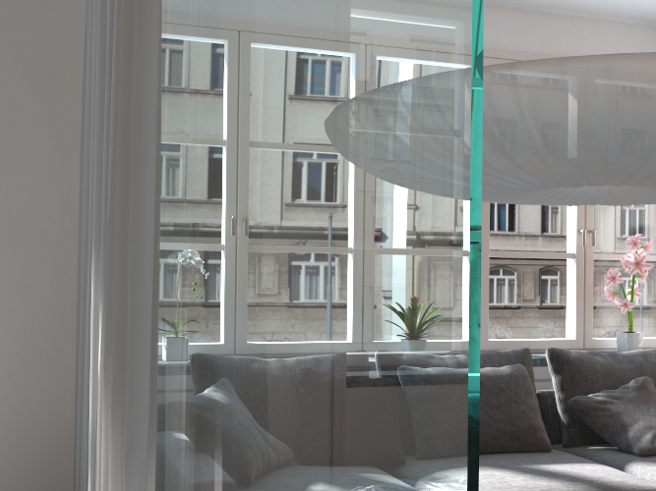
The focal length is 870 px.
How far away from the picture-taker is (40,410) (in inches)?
126

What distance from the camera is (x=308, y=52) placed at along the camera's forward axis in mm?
931

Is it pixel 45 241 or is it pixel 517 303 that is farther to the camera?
pixel 517 303

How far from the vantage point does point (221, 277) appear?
1333mm

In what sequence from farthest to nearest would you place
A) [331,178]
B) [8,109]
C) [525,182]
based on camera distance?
[8,109] → [525,182] → [331,178]

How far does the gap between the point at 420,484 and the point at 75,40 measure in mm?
2982

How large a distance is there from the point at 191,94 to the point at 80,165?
1.58 m

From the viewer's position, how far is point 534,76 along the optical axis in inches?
67.5

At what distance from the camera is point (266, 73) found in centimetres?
110

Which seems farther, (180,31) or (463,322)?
(180,31)

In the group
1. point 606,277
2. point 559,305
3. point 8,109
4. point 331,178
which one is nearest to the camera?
point 331,178

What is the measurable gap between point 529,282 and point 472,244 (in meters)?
53.4

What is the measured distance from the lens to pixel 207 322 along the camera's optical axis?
1.44 metres

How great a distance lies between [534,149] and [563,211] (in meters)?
52.5

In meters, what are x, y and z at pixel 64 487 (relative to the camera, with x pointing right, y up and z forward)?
(-0.98, -0.90, 3.21)

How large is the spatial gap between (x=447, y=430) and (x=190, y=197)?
1.10 metres

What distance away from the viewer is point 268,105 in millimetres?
1084

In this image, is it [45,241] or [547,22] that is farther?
[547,22]

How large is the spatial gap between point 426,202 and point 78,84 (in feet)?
9.44

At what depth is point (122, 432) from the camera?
5.12 feet

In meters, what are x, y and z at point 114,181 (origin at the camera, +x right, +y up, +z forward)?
(-0.39, 0.12, 1.60)

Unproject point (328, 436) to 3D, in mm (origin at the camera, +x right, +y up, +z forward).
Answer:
(1, -185, 836)

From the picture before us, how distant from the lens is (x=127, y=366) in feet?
5.14
